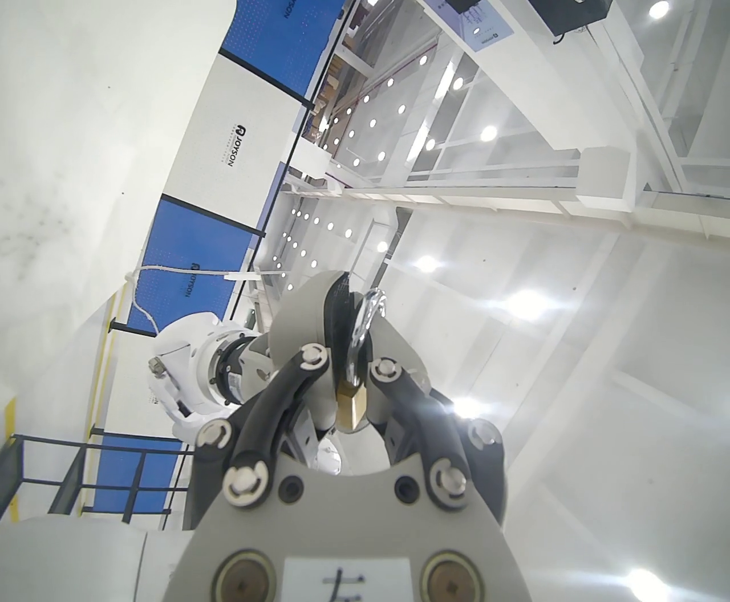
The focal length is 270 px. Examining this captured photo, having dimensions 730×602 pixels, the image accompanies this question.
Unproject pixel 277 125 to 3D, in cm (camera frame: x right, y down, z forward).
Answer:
(-66.6, -150.5, 228.9)

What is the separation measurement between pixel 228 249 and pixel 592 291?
3601 mm

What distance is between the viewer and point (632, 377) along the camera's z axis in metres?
2.270

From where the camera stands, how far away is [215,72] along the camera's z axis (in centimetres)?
194.5

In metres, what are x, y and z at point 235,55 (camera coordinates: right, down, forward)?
(-0.912, -1.874, 1.961)

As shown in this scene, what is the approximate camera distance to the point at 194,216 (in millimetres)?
2278

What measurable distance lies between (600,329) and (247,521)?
347.1 cm

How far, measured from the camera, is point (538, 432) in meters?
2.672

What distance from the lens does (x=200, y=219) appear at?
7.562 feet

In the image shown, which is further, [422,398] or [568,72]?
[568,72]

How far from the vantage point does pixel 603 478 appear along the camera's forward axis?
217.8 centimetres

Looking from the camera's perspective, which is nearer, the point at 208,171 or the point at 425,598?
the point at 425,598

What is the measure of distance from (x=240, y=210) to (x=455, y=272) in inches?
121.64

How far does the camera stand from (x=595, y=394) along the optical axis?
2.424 metres

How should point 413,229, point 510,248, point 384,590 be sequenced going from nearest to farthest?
point 384,590 < point 510,248 < point 413,229

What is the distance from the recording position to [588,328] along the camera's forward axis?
2.620 metres

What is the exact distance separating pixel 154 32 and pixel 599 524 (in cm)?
362.4

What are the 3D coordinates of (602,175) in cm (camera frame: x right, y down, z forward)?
(198.2, -100.1, 204.7)

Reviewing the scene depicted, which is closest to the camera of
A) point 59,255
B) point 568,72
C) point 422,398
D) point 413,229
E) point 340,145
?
point 422,398

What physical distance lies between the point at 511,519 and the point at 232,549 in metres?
3.807

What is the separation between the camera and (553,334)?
2743mm

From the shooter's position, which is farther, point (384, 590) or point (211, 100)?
point (211, 100)

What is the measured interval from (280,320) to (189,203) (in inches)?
102.92
